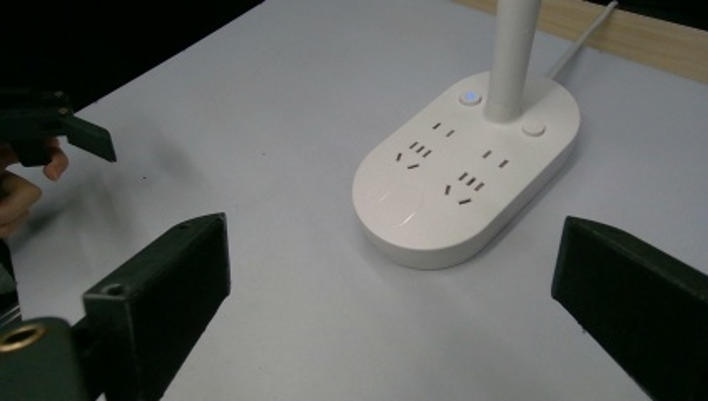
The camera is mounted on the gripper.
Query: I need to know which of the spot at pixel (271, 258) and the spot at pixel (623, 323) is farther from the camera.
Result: the spot at pixel (271, 258)
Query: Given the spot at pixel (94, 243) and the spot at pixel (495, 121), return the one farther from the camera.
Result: the spot at pixel (94, 243)
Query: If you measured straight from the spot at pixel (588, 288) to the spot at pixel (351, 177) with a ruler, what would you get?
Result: 22.1 cm
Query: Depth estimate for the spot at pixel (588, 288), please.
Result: 8.2 cm
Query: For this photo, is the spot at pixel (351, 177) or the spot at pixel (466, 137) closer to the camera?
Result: the spot at pixel (466, 137)
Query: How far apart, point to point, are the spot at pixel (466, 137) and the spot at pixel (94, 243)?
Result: 32.3 cm
